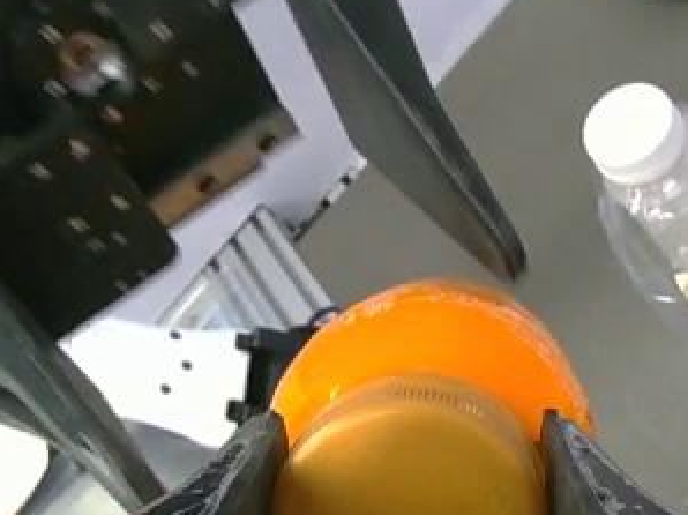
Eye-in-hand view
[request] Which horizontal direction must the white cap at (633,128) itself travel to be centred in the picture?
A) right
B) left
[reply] B
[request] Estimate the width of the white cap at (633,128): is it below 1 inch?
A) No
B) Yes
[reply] A
